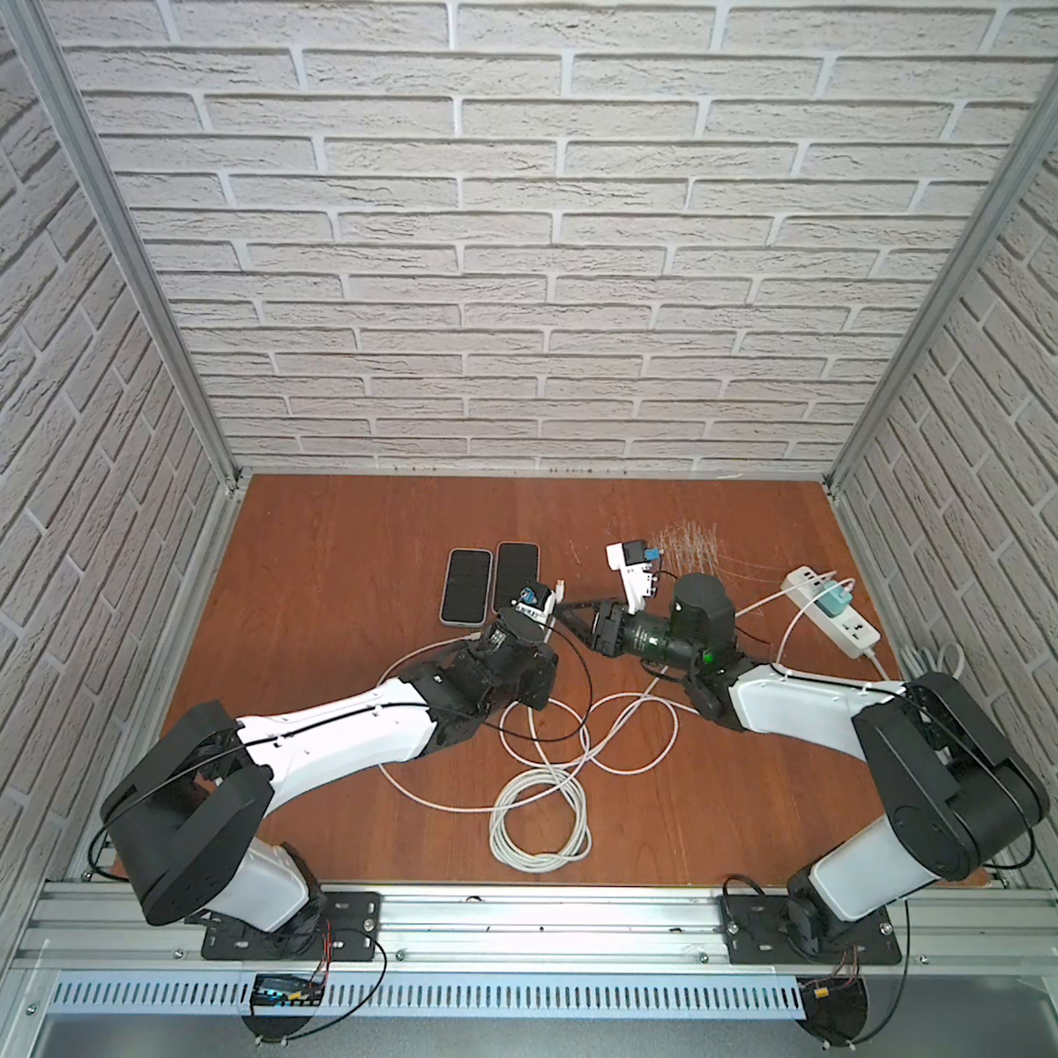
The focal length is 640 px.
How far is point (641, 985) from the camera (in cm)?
71.9
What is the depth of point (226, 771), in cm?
47.9
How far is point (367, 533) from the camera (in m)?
1.145
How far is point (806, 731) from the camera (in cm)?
58.8
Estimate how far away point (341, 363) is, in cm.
108.3
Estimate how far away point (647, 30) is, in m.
0.727
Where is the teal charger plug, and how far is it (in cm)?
(833, 602), 97.5 cm
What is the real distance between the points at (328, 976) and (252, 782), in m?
0.442
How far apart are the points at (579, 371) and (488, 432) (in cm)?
20.9
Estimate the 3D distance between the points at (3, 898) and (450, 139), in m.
1.041
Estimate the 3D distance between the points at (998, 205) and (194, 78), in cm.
103.7
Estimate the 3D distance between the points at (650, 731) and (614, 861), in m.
0.185
